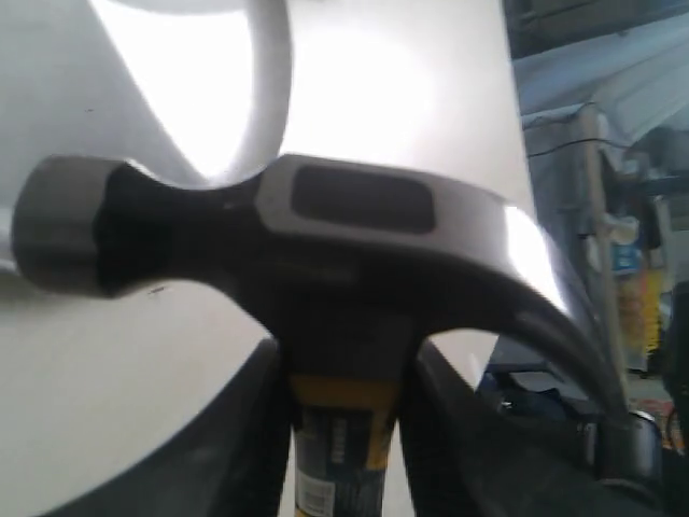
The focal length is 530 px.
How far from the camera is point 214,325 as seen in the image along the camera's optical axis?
28.1 cm

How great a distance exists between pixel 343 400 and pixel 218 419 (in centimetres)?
2.3

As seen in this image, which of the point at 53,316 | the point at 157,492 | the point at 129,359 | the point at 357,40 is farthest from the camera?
the point at 357,40

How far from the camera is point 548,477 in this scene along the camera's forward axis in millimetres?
67

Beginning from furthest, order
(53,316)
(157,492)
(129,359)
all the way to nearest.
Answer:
(129,359)
(53,316)
(157,492)

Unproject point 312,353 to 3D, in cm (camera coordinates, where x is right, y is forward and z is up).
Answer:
(-0.5, 8.7, -1.9)

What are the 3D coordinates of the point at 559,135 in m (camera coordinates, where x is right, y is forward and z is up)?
(0.748, 1.842, 0.343)

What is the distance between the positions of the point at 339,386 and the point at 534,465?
0.034 m

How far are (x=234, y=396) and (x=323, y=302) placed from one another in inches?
1.00

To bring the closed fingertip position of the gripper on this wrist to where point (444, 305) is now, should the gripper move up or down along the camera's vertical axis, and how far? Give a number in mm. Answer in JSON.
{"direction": "up", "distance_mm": 22}

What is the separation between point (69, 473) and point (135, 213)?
185mm

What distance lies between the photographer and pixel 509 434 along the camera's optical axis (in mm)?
78

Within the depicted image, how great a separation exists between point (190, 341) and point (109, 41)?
5.78 inches

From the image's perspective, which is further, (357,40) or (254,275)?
(357,40)

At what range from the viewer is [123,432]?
233 mm

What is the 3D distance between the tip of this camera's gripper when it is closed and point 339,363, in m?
0.034

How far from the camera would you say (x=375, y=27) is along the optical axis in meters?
0.466

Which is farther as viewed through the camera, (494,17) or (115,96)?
(494,17)

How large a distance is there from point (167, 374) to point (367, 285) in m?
0.208

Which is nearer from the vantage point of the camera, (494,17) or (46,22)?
(46,22)

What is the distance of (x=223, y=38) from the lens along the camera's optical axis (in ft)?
0.993

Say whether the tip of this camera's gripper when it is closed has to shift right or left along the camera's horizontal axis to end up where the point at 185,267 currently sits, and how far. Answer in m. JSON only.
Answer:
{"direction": "left", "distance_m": 0.024}

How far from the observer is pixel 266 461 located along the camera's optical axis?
0.288 ft

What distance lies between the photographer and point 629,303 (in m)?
1.648

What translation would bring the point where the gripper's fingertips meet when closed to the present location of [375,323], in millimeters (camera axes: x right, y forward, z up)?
(3, -39, 18)

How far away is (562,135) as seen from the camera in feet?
6.020

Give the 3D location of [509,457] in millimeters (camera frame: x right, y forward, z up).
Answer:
(22, 72, -30)
